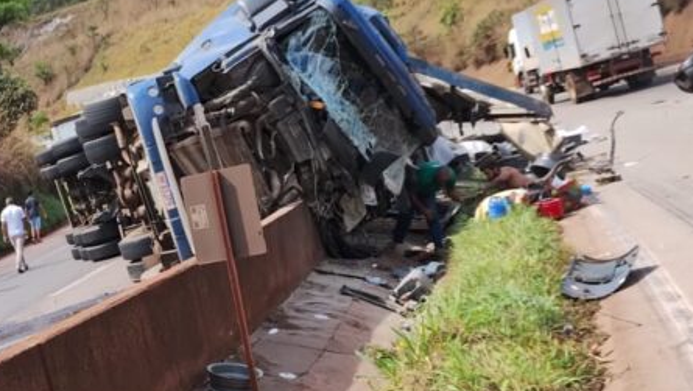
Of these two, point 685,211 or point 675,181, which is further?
point 675,181

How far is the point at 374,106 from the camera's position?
43.7 feet

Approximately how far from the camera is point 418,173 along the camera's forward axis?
13.5 m

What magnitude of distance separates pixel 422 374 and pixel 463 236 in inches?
213

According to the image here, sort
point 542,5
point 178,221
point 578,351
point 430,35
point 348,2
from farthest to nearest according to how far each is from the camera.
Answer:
1. point 430,35
2. point 542,5
3. point 348,2
4. point 178,221
5. point 578,351

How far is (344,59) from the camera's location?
13.1 m

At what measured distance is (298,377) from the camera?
8.57 m

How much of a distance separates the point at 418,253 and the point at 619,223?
235cm

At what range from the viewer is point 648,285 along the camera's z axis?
878 centimetres

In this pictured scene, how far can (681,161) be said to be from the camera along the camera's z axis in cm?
1542

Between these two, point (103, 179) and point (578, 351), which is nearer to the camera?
point (578, 351)

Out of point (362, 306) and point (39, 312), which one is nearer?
point (362, 306)

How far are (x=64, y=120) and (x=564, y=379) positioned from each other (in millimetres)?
9035

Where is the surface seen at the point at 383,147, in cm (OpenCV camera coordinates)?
(42, -57, 1309)

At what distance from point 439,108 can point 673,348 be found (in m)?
9.09

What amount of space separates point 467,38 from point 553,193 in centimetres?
3807

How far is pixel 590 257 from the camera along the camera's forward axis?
10214 mm

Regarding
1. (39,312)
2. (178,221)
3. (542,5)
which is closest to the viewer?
(178,221)

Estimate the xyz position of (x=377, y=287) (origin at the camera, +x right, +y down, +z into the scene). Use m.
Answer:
(0.32, 0.99, 11.71)

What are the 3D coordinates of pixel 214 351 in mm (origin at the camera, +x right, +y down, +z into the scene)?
(-1043, 1232, 8437)

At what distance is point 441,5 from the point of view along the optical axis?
5522 cm

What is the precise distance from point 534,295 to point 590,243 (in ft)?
10.9

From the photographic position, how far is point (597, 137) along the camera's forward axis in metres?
20.7
